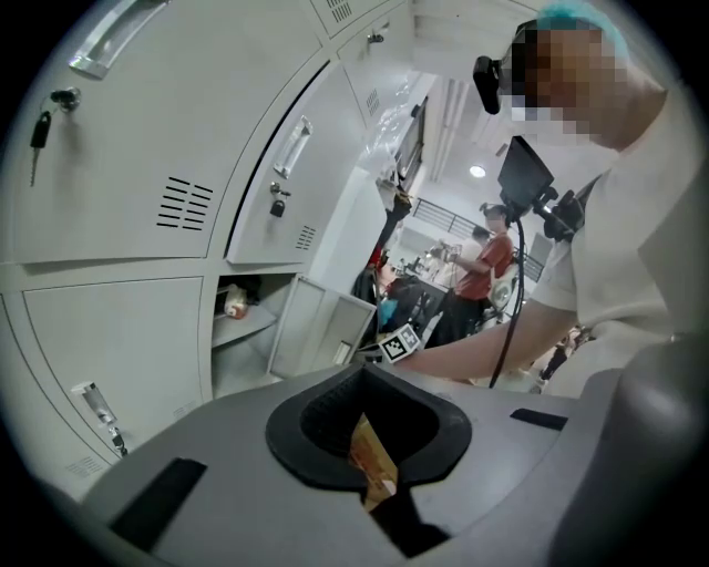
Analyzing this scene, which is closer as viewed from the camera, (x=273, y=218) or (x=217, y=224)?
(x=217, y=224)

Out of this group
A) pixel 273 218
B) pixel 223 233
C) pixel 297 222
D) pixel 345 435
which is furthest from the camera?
pixel 297 222

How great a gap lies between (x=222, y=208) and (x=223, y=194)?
0.071 feet

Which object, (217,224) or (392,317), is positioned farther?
(392,317)

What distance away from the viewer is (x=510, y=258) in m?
1.01

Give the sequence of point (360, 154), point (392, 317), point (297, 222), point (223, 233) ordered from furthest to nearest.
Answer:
point (392, 317)
point (360, 154)
point (297, 222)
point (223, 233)

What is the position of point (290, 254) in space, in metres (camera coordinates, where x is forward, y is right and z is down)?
(0.395, -0.166, -0.075)

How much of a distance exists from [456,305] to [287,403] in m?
1.44

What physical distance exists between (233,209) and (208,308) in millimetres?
181

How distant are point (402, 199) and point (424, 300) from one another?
98.1cm

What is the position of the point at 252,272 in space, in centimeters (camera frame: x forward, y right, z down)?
(31.5, -22.1, -2.4)

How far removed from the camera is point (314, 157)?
29.3cm

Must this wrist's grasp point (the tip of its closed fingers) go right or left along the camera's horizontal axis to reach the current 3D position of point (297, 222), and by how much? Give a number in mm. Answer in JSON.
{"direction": "left", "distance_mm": 146}

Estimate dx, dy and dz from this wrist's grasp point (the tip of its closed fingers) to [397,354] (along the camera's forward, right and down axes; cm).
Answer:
(30.6, 9.4, 13.3)

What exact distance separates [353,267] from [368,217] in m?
0.26

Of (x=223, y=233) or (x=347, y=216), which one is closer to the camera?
(x=223, y=233)

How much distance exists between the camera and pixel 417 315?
1.22m

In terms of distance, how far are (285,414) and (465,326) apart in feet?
4.70

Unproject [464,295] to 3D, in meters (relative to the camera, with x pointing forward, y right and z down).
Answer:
(1.195, 0.841, 0.086)

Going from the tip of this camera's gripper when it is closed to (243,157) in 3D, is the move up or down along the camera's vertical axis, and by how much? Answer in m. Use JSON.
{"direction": "up", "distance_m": 0.238}

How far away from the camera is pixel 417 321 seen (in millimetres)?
1228

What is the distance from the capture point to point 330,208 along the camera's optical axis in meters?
0.46

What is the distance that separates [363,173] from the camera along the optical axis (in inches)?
18.09

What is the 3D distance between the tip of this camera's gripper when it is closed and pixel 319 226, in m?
0.43

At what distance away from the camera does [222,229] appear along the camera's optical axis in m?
0.21

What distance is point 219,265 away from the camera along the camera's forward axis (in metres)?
0.24

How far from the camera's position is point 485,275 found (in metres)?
1.09
